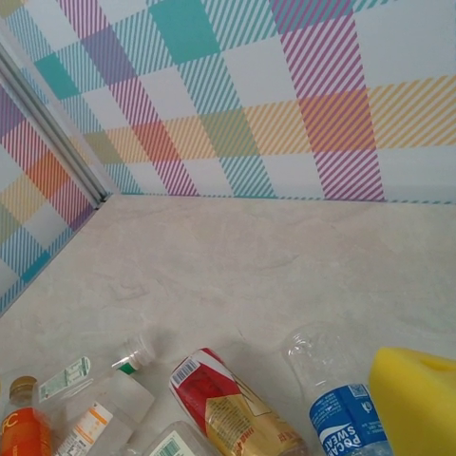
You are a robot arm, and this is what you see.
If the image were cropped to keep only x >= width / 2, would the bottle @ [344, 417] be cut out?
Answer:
no
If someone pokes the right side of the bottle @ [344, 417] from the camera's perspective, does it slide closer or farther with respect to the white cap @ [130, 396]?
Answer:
closer
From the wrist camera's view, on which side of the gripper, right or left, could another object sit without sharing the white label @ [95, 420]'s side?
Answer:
right
